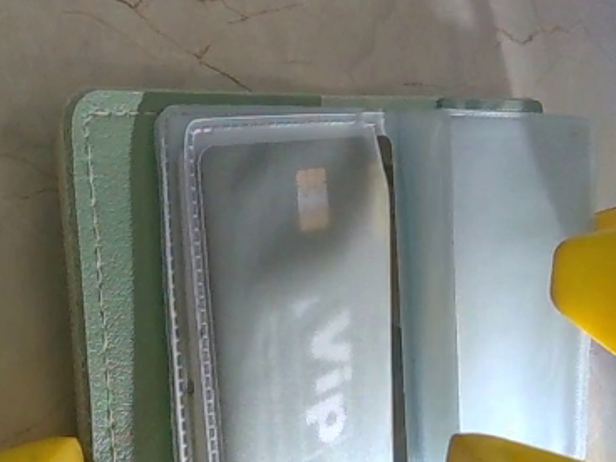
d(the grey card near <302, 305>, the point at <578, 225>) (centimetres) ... 10.4
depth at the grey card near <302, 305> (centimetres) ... 11.8
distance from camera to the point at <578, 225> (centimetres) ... 18.8
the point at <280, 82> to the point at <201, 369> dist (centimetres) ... 5.9
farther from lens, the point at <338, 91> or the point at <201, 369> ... point at <338, 91>
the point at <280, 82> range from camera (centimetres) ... 13.0
